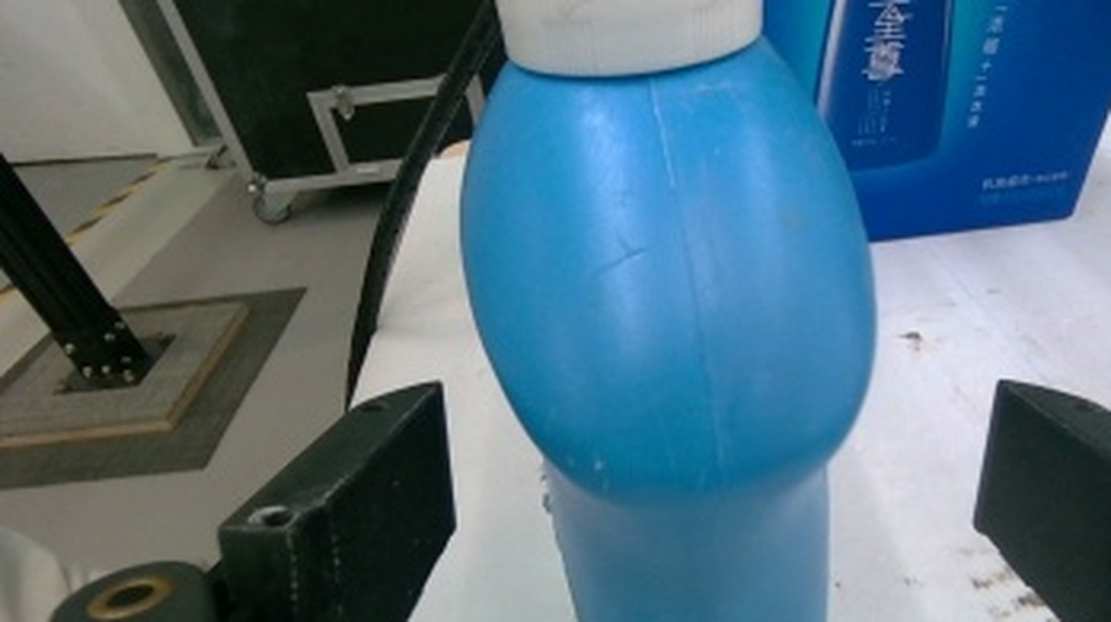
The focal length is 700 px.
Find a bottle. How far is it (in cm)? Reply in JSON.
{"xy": [668, 266], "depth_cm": 7.0}
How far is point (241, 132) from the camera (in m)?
1.73
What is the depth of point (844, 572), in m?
0.23
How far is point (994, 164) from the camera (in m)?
0.36
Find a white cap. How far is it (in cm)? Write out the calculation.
Pixel: (589, 39)
Edge pixels: (506, 38), (751, 38)
Size in the image = 751 - 506 = 245 px
True size ≈ 2.8 cm
Distance = focal length * true size / size in the image = 700 * 2.8 / 245 = 8.0 cm
